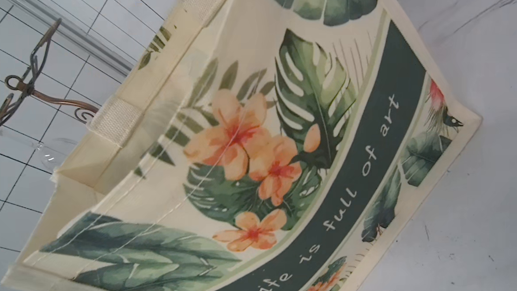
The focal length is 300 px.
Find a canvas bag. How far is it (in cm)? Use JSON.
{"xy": [284, 126], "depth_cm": 18.1}
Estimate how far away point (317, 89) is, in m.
0.188
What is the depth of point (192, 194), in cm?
16.0
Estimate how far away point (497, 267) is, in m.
0.232
